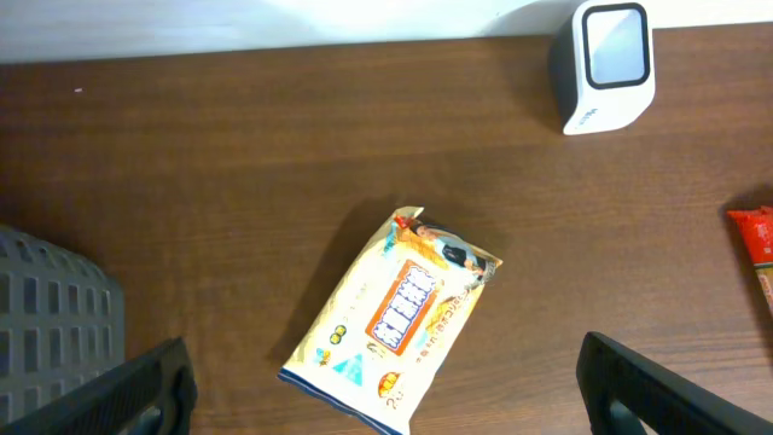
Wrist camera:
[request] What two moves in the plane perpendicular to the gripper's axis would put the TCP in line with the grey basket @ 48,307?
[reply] 253 millimetres to the left; 114 millimetres down
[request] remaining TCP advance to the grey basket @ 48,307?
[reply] 158 millimetres
